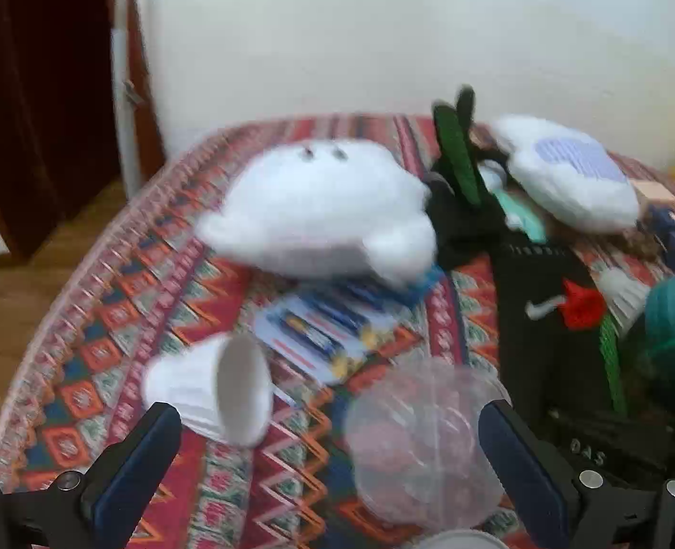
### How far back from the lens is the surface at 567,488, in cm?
It's roughly 5.3cm from the lens.

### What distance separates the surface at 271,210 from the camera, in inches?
Somewhere near 8.7in.

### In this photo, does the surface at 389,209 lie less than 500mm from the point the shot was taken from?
Yes.

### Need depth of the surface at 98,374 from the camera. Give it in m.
About 0.228m.

